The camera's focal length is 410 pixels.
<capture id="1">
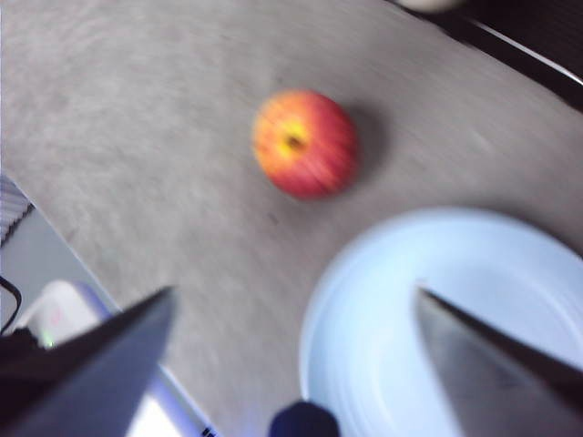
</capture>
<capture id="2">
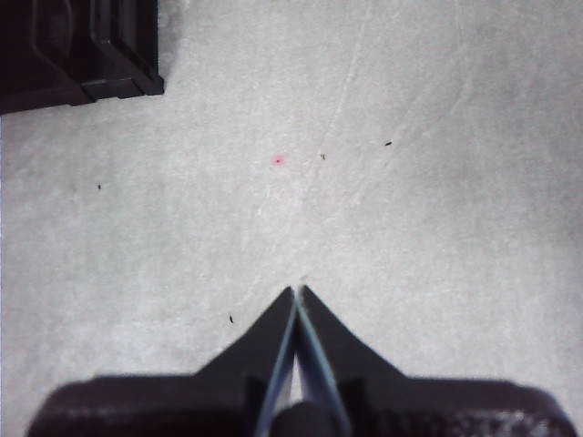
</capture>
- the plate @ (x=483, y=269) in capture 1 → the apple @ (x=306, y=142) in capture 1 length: 145 millimeters
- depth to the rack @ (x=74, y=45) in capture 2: 372 millimeters
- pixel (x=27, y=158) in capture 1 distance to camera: 449 millimeters
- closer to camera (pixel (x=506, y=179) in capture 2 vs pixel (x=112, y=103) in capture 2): pixel (x=506, y=179) in capture 2
